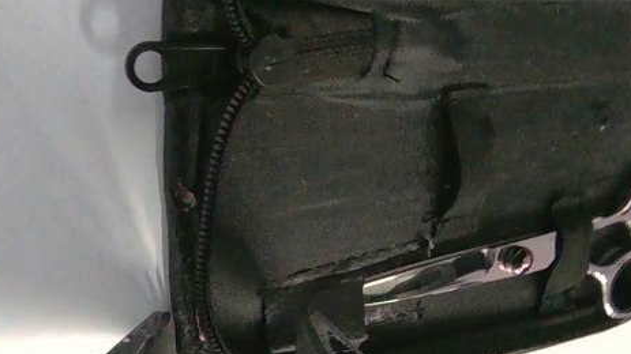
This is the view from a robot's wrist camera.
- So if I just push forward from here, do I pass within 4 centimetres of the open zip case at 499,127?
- No
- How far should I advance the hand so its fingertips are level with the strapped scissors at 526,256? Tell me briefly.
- Close to 3.6 centimetres.
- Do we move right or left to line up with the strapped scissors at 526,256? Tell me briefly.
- Right, judging by the image.
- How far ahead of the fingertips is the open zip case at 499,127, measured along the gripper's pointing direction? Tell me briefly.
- 5.4 centimetres from the fingertips.
